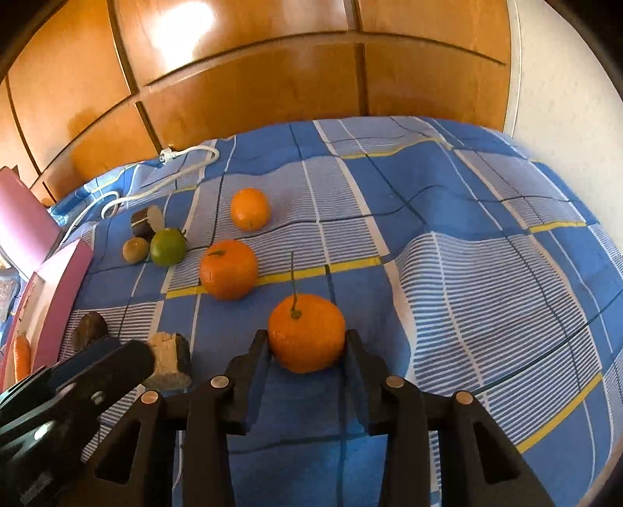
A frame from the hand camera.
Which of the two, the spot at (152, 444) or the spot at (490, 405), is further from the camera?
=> The spot at (490, 405)
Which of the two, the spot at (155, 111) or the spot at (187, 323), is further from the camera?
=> The spot at (155, 111)
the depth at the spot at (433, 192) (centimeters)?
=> 17.5cm
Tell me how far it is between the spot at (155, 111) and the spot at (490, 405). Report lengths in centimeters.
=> 55.1cm
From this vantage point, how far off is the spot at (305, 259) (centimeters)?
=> 16.6cm
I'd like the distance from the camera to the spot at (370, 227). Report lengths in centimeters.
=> 17.6cm
